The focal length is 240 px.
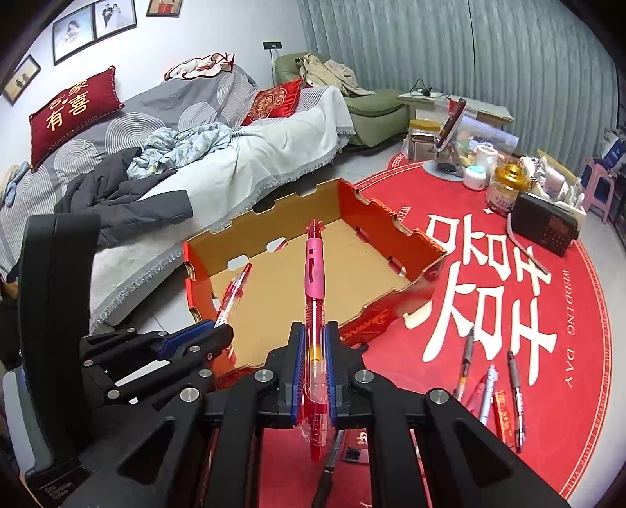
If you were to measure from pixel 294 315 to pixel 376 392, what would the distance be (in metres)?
0.262

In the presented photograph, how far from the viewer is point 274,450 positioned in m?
0.205

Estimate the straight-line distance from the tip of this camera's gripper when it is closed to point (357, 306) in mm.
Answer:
201

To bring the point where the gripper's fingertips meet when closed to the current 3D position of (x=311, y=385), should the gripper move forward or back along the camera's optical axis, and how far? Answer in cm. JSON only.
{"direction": "back", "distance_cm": 2.3}

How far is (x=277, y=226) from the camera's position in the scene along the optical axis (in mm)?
412

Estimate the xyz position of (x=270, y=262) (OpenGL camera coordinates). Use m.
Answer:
(-0.078, 0.009, -0.410)

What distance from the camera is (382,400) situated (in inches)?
2.61

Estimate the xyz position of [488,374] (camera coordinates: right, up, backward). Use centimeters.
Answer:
(20.7, -12.8, -21.2)

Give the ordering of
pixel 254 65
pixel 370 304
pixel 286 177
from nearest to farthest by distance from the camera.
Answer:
pixel 370 304, pixel 286 177, pixel 254 65

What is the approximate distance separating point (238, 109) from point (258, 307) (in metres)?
1.566

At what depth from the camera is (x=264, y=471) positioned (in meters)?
0.187

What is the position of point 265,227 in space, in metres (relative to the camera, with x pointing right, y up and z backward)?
(-0.086, 0.068, -0.404)

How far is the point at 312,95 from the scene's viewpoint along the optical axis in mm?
1245

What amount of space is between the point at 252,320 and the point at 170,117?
1.441 metres

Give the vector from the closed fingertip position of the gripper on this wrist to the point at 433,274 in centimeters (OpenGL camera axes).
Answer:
(13.7, 2.8, -13.0)

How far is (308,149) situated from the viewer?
1.239 metres

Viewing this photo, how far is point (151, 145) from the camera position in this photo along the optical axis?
0.842 m

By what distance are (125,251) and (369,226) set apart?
804 mm

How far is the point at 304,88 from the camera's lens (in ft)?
4.278

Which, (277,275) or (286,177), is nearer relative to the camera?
(277,275)

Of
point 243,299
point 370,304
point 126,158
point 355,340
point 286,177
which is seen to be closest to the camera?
point 370,304

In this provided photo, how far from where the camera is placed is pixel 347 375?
0.082 metres

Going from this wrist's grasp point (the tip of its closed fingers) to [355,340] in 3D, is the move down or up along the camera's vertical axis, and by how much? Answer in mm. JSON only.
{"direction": "down", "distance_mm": 45}

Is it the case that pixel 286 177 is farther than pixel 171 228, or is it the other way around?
pixel 286 177

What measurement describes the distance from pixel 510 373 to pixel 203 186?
104.0 centimetres

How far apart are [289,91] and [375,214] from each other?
1378mm

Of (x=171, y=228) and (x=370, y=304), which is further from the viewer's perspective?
(x=171, y=228)
